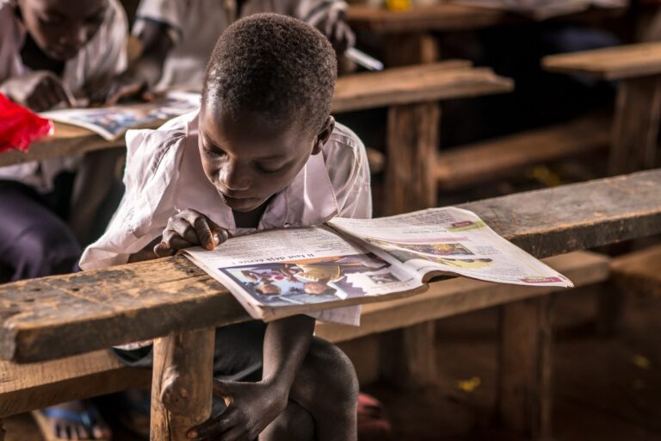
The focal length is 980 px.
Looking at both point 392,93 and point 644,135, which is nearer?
point 392,93

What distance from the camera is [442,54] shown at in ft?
16.0

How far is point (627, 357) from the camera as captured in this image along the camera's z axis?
11.4 feet

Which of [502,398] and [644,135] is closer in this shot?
[502,398]

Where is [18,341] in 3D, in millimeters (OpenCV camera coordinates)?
(-400, 155, 1262)

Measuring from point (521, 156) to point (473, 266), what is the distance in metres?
2.26

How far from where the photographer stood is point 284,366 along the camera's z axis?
169 cm

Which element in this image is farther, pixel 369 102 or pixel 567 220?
pixel 369 102

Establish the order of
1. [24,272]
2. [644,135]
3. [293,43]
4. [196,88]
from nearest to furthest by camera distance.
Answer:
[293,43], [24,272], [196,88], [644,135]

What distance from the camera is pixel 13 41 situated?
8.84ft

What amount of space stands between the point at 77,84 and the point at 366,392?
4.41 ft

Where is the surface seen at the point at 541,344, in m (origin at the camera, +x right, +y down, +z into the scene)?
(0.63, 0.37, 2.92)

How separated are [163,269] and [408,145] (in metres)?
1.72

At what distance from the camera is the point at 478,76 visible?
10.2 ft

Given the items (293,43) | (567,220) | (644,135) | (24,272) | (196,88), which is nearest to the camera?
(293,43)

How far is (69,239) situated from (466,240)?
1.15 meters

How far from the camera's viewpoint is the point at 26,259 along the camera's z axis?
2.46m

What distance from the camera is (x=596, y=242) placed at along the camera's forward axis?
195 cm

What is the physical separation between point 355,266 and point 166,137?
0.44m

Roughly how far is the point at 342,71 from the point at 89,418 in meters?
1.59

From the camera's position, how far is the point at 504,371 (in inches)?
118

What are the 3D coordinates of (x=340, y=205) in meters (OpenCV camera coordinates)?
(0.02, -0.03, 1.90)

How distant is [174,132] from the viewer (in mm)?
1773
